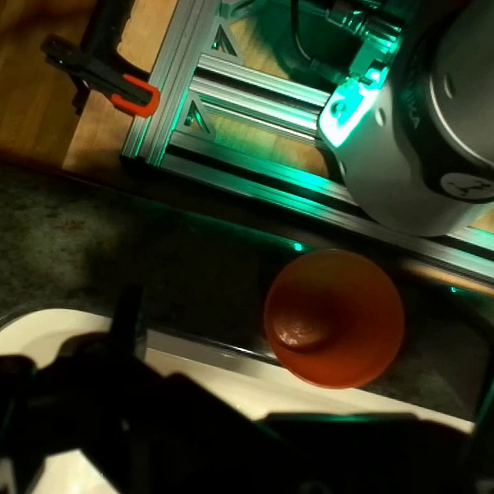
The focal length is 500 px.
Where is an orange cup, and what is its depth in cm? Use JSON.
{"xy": [335, 318], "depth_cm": 35.4}
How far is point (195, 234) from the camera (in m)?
0.37
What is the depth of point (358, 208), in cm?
43.0
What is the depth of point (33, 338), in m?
0.37
